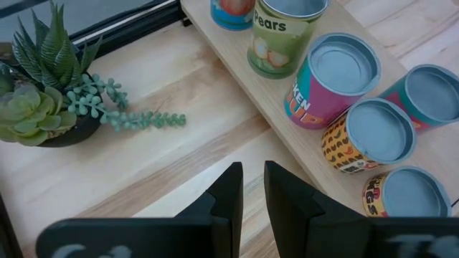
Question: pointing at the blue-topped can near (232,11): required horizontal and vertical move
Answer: Left: 0.4 inches, up: 3.8 inches.

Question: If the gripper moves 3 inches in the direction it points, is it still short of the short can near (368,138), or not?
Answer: Yes.

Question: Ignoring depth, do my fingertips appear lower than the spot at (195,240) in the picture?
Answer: No.

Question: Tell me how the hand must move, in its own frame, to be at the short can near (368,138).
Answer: Right: 4.5 inches, down: 0.9 inches, forward: 4.0 inches.

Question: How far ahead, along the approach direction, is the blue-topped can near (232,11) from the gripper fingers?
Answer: Roughly 8.9 inches.

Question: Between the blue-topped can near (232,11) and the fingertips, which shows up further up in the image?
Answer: The blue-topped can near (232,11).

